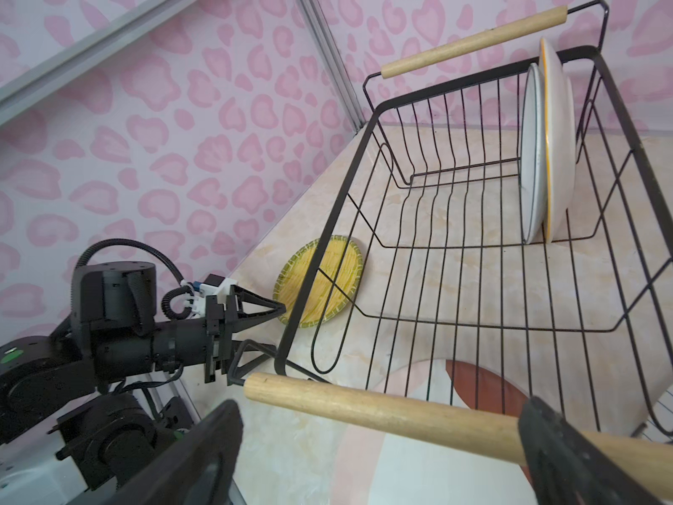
Does going left move the gripper toward the white plate located at (533, 218)? Return a boolean.
False

Must the dish rack located at (457, 286) go left or right to be in the horizontal centre of the picture?
left

